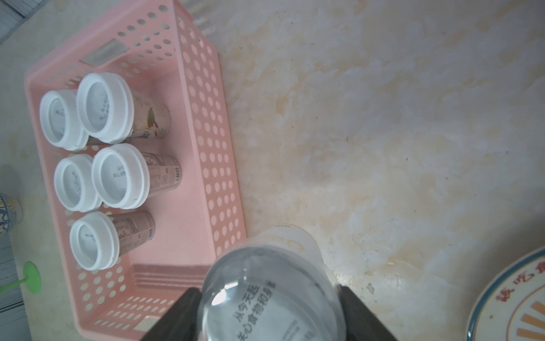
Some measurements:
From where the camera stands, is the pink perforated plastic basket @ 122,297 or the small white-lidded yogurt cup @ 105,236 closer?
the small white-lidded yogurt cup

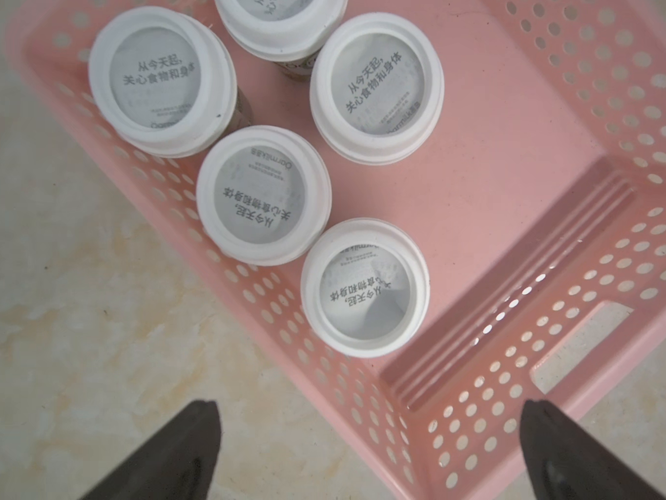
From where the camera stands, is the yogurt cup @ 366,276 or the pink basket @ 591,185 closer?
the yogurt cup

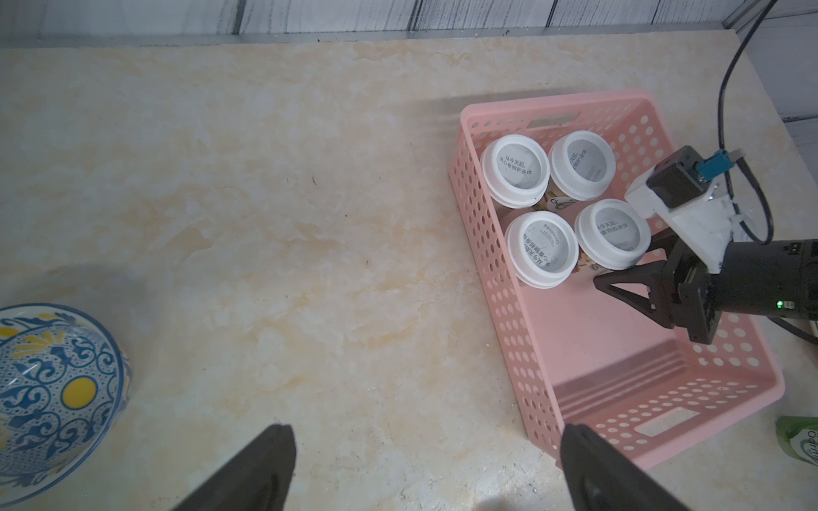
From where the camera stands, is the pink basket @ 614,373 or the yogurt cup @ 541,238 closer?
the yogurt cup

